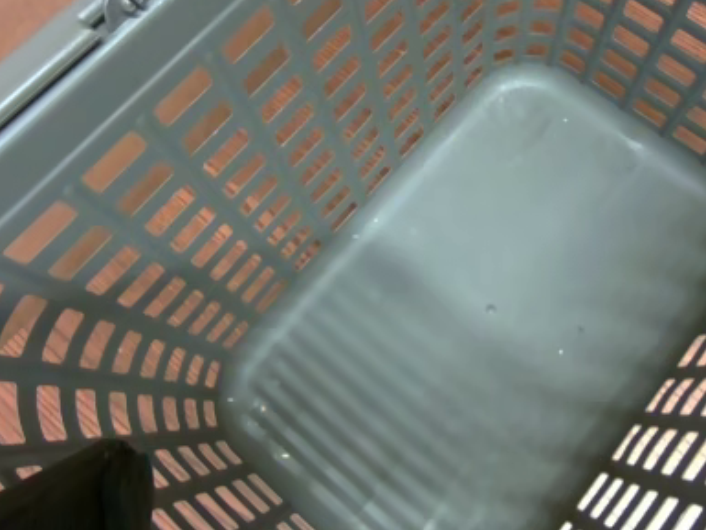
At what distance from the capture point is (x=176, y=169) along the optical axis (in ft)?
0.850

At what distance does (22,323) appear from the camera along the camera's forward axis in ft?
0.805

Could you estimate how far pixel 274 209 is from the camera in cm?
34.1

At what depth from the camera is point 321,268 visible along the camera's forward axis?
0.424 metres

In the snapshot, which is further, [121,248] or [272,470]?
[272,470]

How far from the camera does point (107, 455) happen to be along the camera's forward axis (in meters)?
0.092

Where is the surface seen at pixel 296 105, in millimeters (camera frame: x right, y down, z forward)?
(-27, -77, 294)

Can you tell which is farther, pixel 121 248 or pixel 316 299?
pixel 316 299

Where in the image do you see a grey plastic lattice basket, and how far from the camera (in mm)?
(114,208), 246 mm

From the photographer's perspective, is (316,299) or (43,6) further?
(316,299)

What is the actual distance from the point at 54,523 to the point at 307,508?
322 millimetres

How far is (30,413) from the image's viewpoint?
250 millimetres

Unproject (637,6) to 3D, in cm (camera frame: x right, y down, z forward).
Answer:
(17.1, -15.6, 34.0)

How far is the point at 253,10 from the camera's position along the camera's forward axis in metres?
0.232

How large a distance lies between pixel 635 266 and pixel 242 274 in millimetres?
263

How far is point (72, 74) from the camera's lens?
7.52 inches

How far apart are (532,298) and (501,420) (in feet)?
0.282

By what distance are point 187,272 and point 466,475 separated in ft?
0.701
